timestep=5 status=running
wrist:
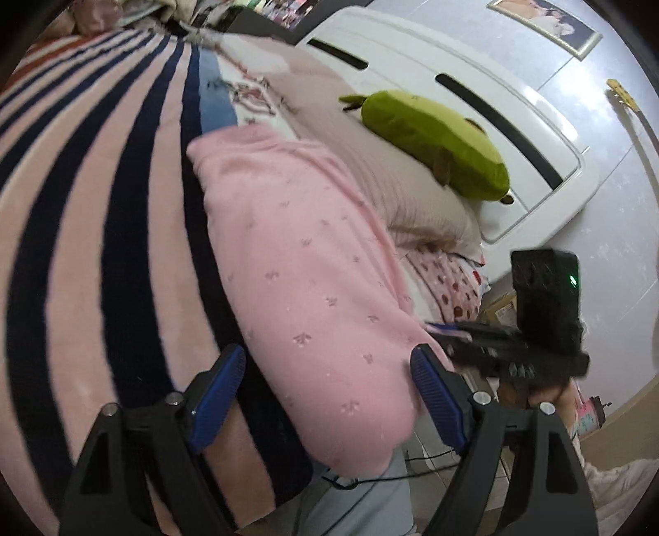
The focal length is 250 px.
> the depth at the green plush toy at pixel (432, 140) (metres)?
Around 0.386 m.
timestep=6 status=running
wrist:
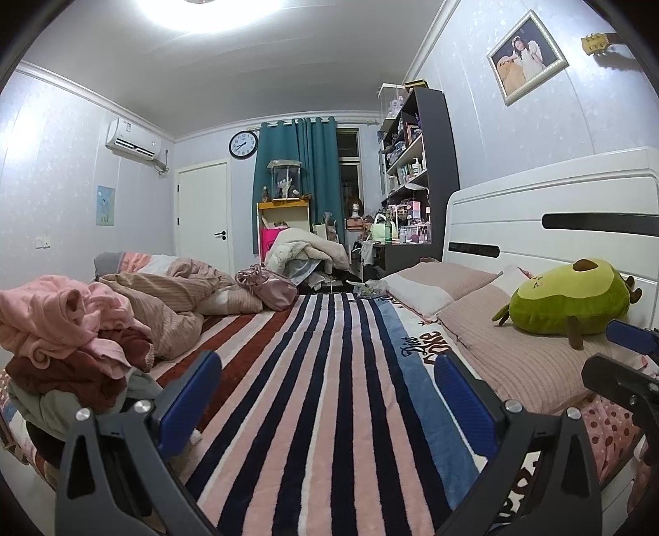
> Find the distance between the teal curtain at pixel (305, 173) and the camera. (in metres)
Around 2.951 m.
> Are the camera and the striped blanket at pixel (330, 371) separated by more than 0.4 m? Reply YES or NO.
YES.
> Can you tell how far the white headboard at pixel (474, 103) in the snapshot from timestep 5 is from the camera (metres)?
Around 0.534 m.
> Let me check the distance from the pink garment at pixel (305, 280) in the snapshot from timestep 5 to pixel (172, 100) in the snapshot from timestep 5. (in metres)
Around 0.341 m.
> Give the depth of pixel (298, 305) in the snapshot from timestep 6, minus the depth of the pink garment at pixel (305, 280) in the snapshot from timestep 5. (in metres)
1.140 m.
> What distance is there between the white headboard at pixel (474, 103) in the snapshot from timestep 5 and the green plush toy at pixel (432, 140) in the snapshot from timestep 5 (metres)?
Around 0.406 m.
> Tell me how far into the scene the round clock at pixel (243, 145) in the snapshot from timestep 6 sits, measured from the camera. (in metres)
Around 2.994 m.
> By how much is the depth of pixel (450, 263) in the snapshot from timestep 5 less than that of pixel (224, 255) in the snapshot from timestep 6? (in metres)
2.725 m.
